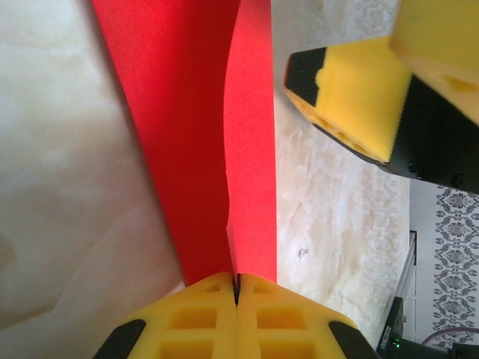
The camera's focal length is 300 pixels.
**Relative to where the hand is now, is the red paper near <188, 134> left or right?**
Should be left.

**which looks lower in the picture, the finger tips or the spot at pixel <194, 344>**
The spot at pixel <194, 344> is lower in the picture.

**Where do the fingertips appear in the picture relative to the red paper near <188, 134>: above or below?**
In the picture, the fingertips are below the red paper near <188, 134>.

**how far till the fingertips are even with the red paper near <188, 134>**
1.6 cm forward.

